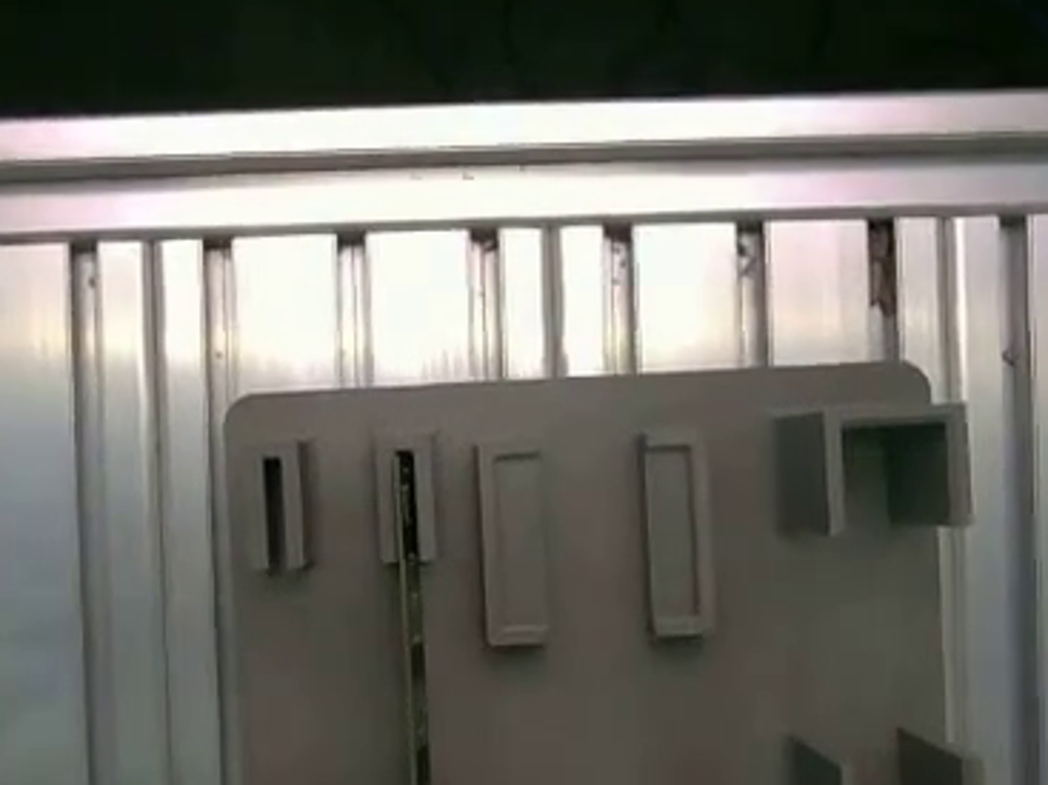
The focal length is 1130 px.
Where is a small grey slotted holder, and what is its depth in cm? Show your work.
Location: (686, 580)
Opposite edges: (237, 764), (945, 727)
Size in pixels = √((945 − 237)² + (764 − 727)²) = 709 px
Physical size ≈ 20.8 cm
Distance = focal length × physical size / size in pixels = 1130 × 20.8 / 709 = 33.2 cm
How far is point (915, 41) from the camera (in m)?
1.148
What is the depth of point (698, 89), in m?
1.145
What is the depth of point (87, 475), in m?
0.339
